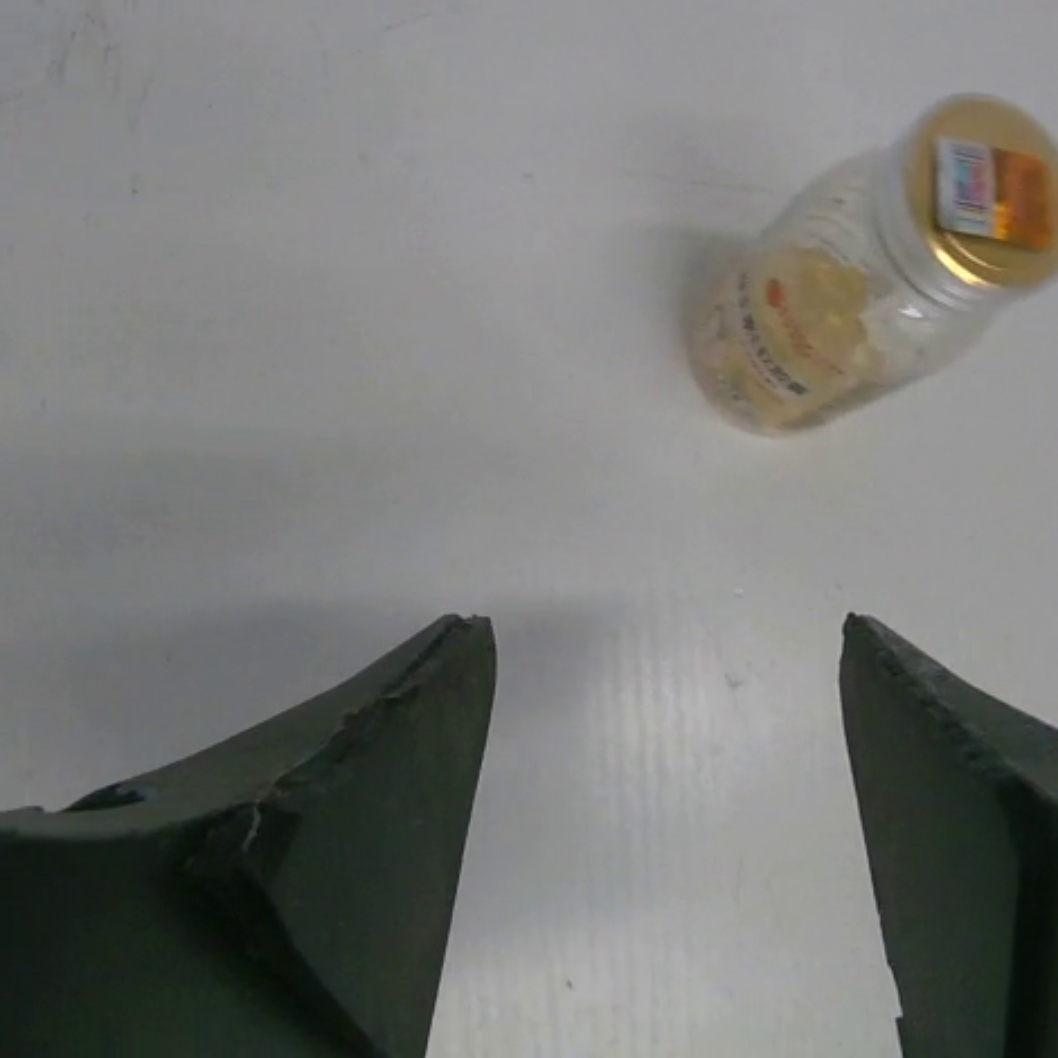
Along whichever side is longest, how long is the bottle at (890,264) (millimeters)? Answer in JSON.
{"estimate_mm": 99}
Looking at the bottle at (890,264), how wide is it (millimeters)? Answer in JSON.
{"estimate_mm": 48}
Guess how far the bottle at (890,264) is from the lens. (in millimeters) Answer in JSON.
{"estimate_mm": 166}
